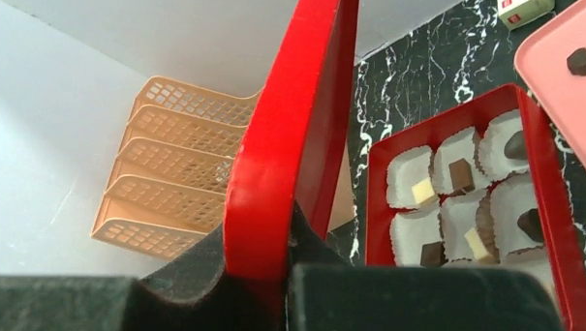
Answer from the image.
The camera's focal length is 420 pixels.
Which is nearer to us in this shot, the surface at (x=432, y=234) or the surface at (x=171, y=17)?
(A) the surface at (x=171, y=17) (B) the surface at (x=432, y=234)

B

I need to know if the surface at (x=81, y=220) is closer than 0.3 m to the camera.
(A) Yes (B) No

B

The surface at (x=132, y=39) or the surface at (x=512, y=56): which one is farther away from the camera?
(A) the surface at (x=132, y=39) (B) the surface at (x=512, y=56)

A

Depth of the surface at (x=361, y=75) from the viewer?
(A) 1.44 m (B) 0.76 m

B

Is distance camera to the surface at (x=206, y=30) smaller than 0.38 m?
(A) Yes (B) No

B

